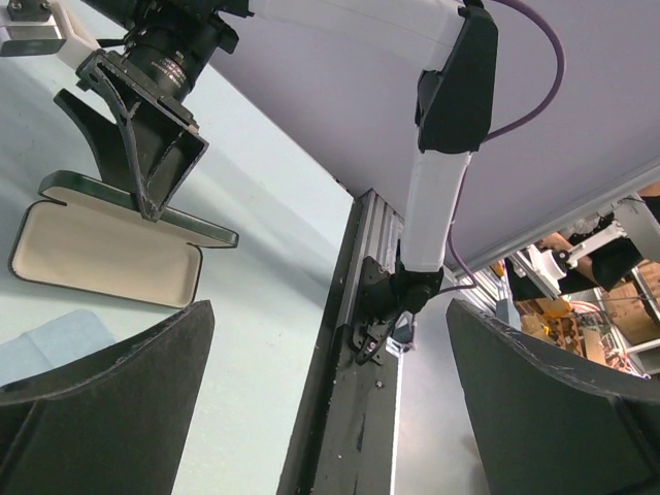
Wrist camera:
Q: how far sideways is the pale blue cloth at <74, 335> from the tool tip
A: 225 millimeters to the left.
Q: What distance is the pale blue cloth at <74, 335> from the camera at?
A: 350 millimeters.
